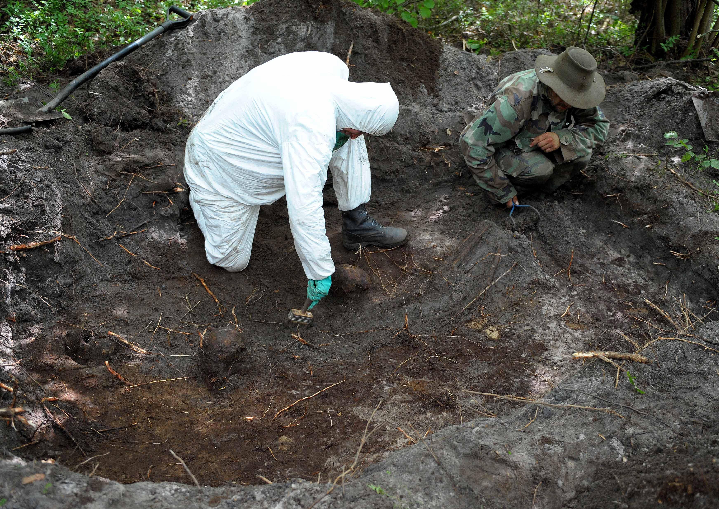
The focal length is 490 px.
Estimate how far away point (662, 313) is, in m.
3.06
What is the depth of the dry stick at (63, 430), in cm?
228.7
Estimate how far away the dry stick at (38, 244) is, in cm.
301.4
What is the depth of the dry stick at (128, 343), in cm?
293.0
